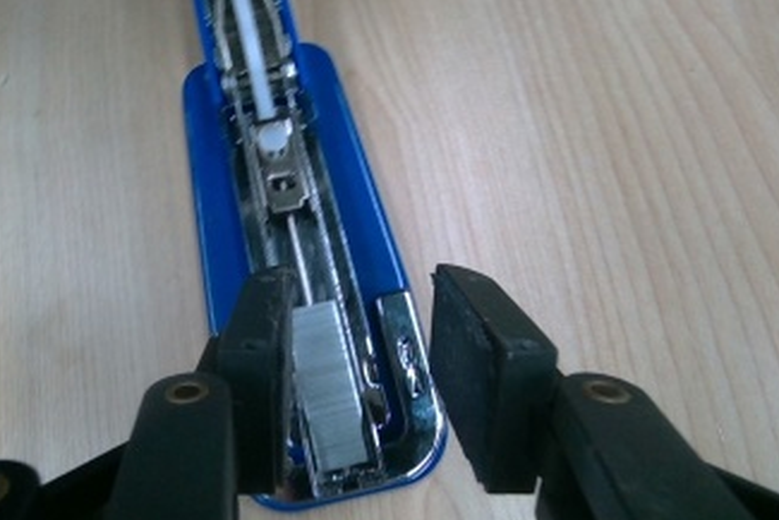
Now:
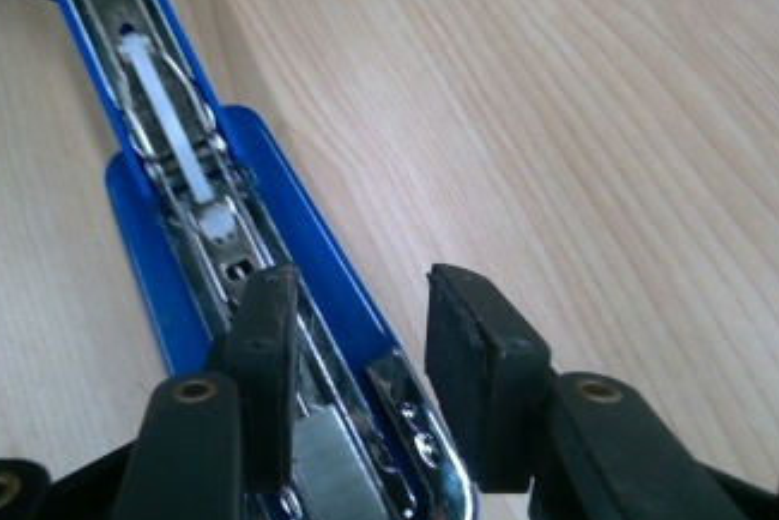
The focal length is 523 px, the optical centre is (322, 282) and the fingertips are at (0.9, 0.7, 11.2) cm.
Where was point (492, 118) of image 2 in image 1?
[550, 106]
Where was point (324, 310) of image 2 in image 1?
[350, 239]
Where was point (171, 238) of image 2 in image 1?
[230, 146]
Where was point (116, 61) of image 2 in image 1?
out of view
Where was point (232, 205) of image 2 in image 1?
[289, 128]
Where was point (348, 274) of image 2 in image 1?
[380, 218]
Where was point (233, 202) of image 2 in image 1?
[291, 125]
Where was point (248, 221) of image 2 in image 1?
[300, 145]
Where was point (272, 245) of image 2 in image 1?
[317, 171]
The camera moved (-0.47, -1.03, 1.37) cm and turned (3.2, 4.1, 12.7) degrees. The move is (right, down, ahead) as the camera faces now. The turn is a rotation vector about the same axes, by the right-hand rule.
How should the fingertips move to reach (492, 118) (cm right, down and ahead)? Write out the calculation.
Same point in image 1: (550, 106)
Lens distortion: small
Corrected for the turn = (550, 106) rotated by (-3.2, -4.1, -12.7) degrees = (465, 102)
Disparity in x = 465 - 492 = -27 px
Pixels from centre = 465 - 322 = 143 px
Depth = (focal length × move right - pixels from centre × move ahead) / disparity = (523 × (-0.47) - 143 × 1.37) / (-27) = (-245.81 - 195.91) / (-27) = -441.72 / (-27) = 16.4 cm
Right of the camera = (x - centre x) × depth / focal length = (492 - 322) × 16.4 / 523 = 5.3 cm
Down from the camera = (y - centre y) × depth / focal length = (118 - 282) × 16.4 / 523 = -5.1 cm
Offset = (right, down, depth) - fingertips = (5.3, -5.1, 16.4) - (0.9, 0.7, 11.2) = (4.4, -5.8, 5.2) cm
Between the fingers? no
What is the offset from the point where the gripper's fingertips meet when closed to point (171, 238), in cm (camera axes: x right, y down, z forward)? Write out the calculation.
Same point in image 1: (230, 146)
Lens distortion: small
Corrected for the turn = (230, 146) rotated by (-3.2, -4.1, -12.7) degrees = (168, 202)
Disparity in y = 202 - 238 = -36 px
Pixels from centre = 202 - 282 = -80 px
Depth = (focal length × move down - pixels from centre × move ahead) / disparity = (523 × (-1.03) - (-80) × 1.37) / (-36) = (-538.69 - (-109.6)) / (-36) = -429.09 / (-36) = 11.9 cm
Right of the camera = (x - centre x) × depth / focal length = (171 - 322) × 11.9 / 523 = -3.4 cm
Down from the camera = (y - centre y) × depth / focal length = (238 - 282) × 11.9 / 523 = -1.0 cm
Offset = (right, down, depth) - fingertips = (-3.4, -1.0, 11.9) - (0.9, 0.7, 11.2) = (-4.3, -1.7, 0.7) cm
Between the fingers? maybe
